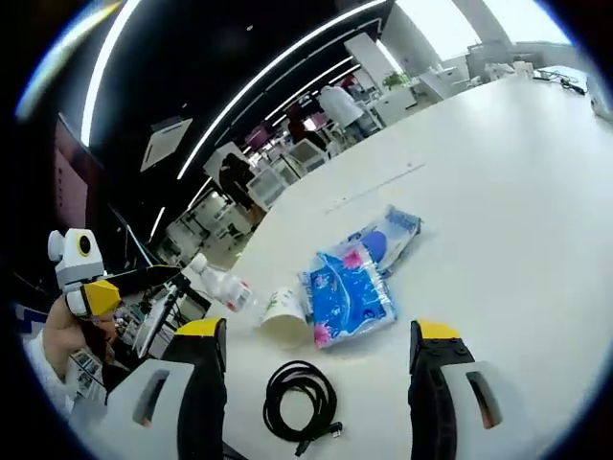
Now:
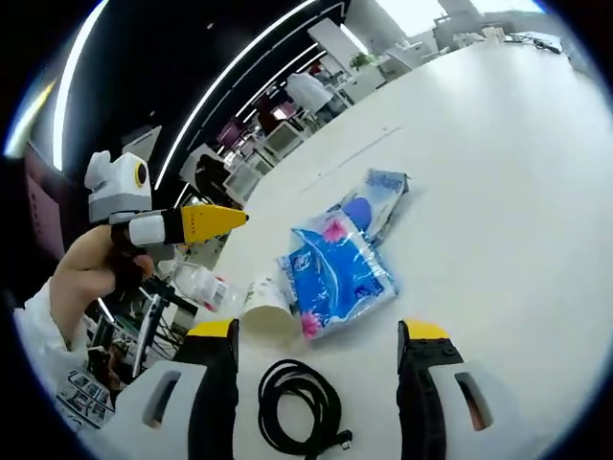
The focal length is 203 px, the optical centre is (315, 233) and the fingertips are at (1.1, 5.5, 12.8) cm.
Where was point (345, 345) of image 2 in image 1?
[348, 354]
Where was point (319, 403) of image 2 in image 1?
[320, 399]
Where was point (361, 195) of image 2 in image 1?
[380, 228]
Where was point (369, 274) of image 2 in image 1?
[376, 300]
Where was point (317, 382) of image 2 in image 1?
[321, 382]
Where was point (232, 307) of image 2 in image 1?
[252, 310]
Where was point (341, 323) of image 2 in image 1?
[348, 337]
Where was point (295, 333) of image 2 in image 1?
[308, 340]
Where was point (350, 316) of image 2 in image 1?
[356, 332]
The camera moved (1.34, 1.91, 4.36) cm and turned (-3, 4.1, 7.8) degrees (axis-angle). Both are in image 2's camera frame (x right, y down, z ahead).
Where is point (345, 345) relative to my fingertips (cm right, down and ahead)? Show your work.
Same point in image 1: (348, 354)
Lens distortion: too large to triangulate
Depth ~ 17.0 cm
Right of the camera ~ 2.8 cm
Down from the camera ~ 10.7 cm
Offset = (right, down, depth) - fingertips = (2.8, 10.7, 17.0) - (1.1, 5.5, 12.8) = (1.7, 5.2, 4.2) cm
If I closed now, would that point be between the fingertips? no
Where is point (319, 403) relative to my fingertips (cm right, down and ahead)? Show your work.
Same point in image 1: (320, 399)
Lens distortion: too large to triangulate
Depth ~ 13.3 cm
Right of the camera ~ 0.3 cm
Down from the camera ~ 15.2 cm
Offset = (right, down, depth) - fingertips = (0.3, 15.2, 13.3) - (1.1, 5.5, 12.8) = (-0.8, 9.7, 0.5) cm
If I closed now, would that point be between the fingertips? no
